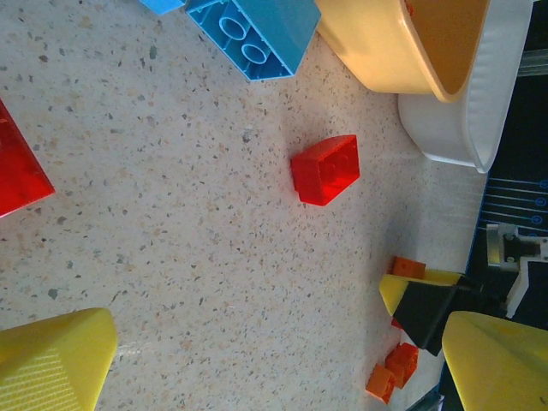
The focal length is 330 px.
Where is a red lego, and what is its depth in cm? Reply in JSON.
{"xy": [326, 167], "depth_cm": 21.0}
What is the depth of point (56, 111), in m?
0.118
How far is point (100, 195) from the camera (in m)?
0.134
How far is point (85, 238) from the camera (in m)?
0.132
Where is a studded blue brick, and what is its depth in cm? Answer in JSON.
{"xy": [263, 34], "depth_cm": 14.2}
